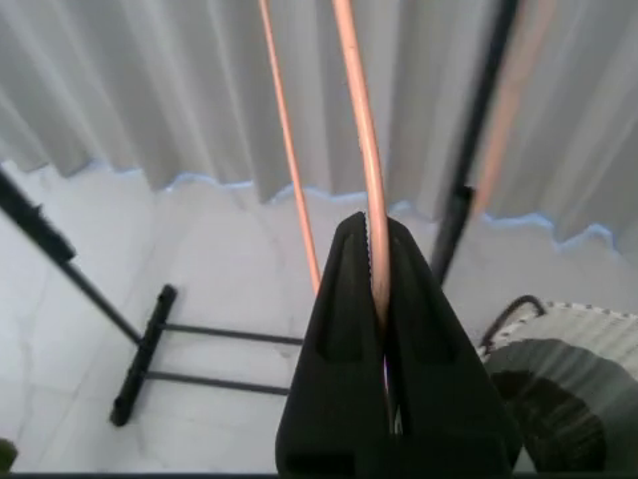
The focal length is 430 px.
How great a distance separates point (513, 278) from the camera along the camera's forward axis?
129.0 centimetres

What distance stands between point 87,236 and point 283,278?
2.333ft

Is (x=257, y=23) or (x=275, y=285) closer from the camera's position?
(x=257, y=23)

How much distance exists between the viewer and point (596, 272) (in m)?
1.29

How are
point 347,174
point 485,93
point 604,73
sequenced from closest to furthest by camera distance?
point 485,93 → point 604,73 → point 347,174

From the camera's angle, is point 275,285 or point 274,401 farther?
point 275,285

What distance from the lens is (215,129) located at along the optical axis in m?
1.39

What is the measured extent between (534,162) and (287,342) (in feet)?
2.84

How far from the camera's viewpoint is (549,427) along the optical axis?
1.01m

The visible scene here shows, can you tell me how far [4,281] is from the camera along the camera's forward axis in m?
1.40

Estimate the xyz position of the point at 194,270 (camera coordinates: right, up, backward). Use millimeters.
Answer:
(-395, -100, -1381)

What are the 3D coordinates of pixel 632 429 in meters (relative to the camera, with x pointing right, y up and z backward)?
(0.621, -0.376, -0.817)

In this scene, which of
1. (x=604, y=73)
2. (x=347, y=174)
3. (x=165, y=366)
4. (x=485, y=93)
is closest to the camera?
(x=485, y=93)

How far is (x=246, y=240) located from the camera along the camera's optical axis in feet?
4.72

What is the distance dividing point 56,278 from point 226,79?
83.3 centimetres

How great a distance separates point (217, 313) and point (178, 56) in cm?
73.4

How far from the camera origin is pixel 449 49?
0.98 meters

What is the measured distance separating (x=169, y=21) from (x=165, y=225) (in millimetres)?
656

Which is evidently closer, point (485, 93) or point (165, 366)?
point (485, 93)

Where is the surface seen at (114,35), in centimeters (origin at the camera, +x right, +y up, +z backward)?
(-55.6, 55.7, -117.9)

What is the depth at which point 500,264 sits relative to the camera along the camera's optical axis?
132.4 cm

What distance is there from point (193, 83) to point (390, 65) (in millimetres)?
579

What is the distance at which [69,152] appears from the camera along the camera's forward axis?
161.2cm
